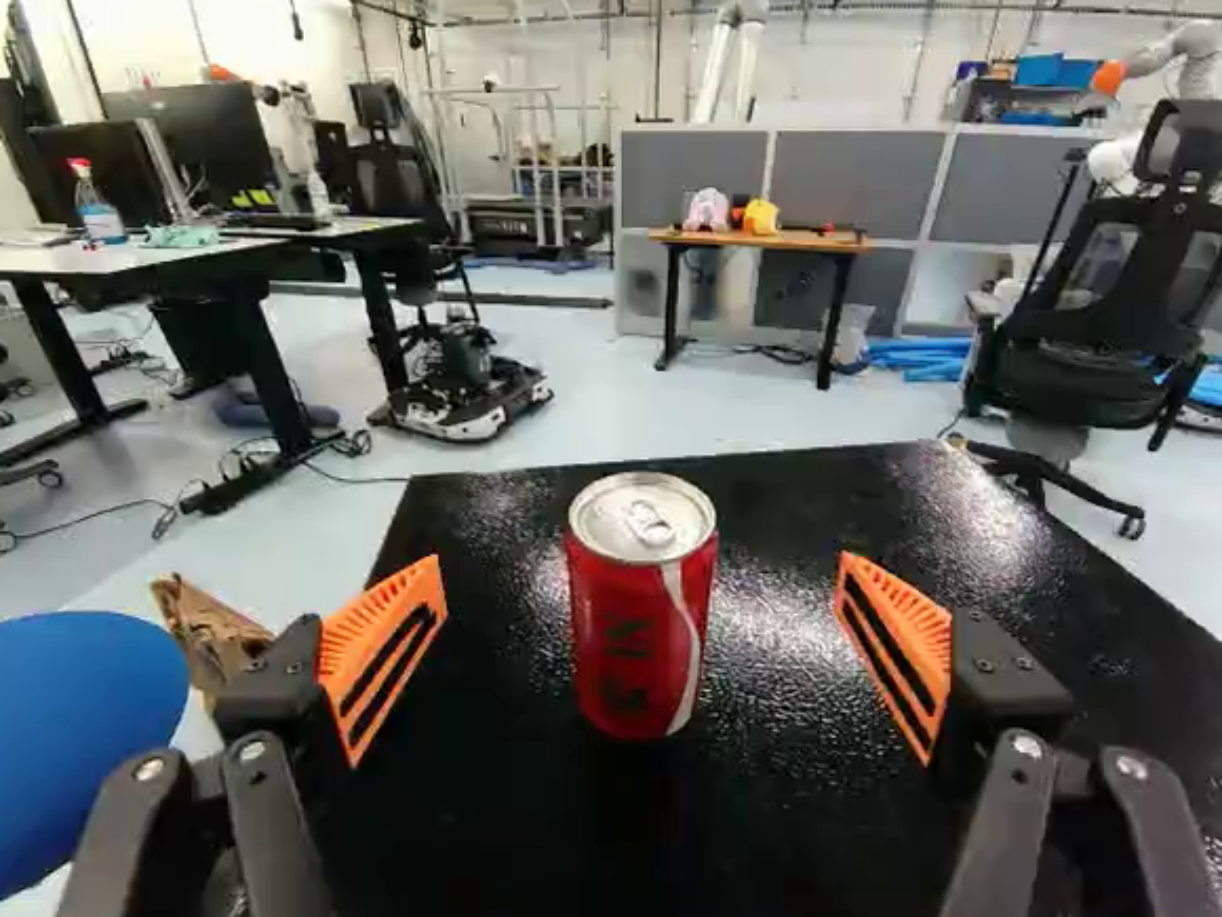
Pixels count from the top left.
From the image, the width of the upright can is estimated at 5.3 centimetres.
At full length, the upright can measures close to 11.5 centimetres.
